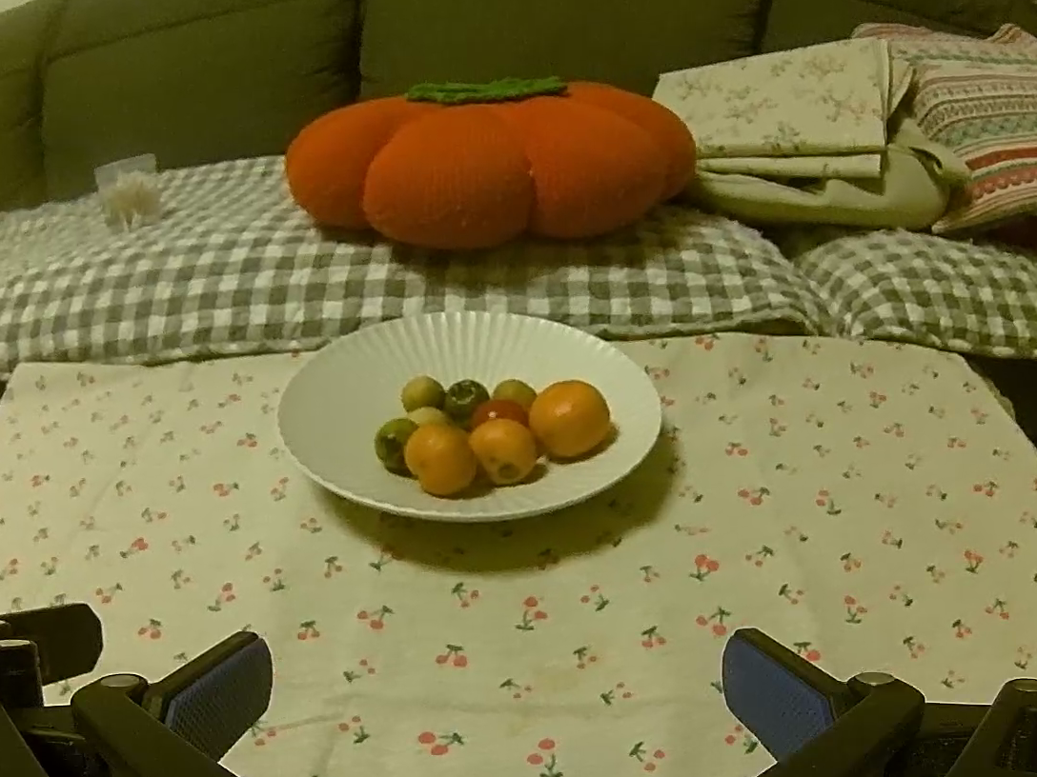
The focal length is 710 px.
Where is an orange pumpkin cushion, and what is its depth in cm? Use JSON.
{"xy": [452, 167], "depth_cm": 48.0}
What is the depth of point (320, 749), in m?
0.256
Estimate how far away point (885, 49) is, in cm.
58.9
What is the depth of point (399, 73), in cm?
91.0
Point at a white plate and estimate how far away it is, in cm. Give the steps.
Location: (346, 390)
Opposite edges: (277, 417), (660, 417)
Apparent size = 660 − 277 = 383 px
Actual size ≈ 20.7 cm
Distance = focal length × actual size / apparent size = 710 × 20.7 / 383 = 38.4 cm
